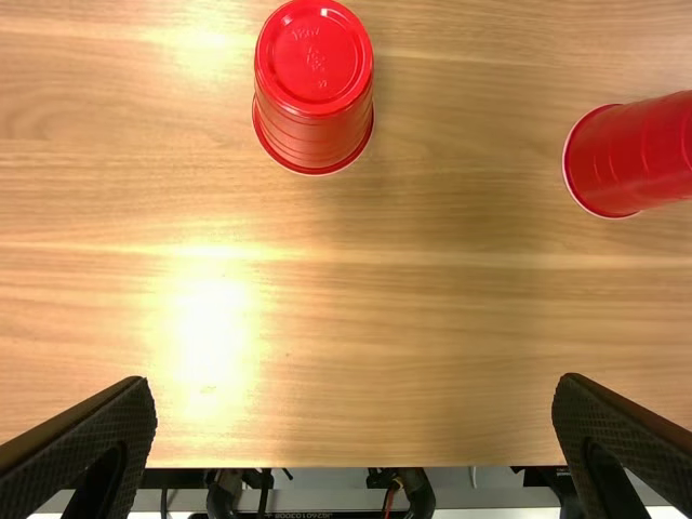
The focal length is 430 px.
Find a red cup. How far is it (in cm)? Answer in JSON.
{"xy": [314, 114], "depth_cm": 22.6}
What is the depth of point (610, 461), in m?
0.066
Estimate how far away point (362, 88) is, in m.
0.227
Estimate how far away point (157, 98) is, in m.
0.321
